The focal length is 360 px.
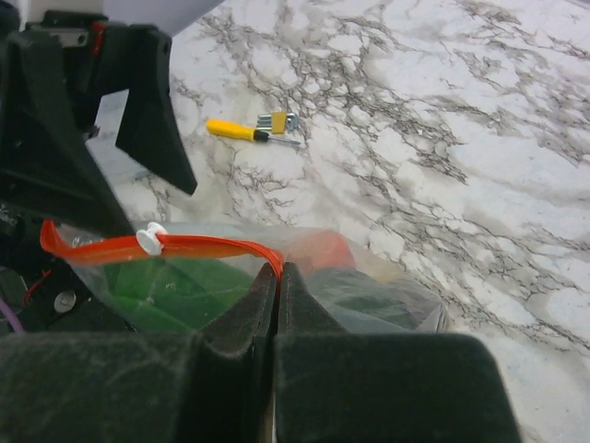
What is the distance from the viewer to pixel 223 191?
1.580 ft

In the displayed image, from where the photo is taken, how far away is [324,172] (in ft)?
1.524

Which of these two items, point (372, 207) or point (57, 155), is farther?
point (372, 207)

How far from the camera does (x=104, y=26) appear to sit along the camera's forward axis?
220 millimetres

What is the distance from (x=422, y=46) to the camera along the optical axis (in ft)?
1.720

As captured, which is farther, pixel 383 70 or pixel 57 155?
pixel 383 70

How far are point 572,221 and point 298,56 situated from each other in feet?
1.414

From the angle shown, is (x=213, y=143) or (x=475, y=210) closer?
(x=475, y=210)

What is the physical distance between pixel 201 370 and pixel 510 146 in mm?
486

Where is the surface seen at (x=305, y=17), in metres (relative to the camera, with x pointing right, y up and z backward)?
(0.014, 0.343, -0.601)

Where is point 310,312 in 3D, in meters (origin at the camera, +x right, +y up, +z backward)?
(0.003, -0.023, -0.092)

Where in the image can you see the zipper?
[204,246]

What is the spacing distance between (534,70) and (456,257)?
28.7 cm

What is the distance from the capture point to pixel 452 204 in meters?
0.413

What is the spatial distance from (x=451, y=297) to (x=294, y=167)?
244mm

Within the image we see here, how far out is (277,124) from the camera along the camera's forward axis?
0.505 meters

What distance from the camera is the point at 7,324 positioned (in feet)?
1.479

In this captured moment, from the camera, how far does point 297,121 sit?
0.506 meters

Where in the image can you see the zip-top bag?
[396,300]
